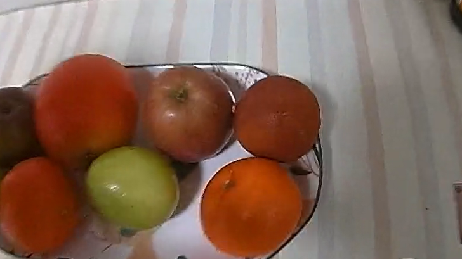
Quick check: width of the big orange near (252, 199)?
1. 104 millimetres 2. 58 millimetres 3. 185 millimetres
2

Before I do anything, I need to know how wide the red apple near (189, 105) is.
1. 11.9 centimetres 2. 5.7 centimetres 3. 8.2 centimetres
2

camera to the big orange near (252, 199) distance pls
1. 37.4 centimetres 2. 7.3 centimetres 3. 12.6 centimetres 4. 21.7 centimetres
4

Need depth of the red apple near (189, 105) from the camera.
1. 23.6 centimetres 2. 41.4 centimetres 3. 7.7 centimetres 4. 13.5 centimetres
1

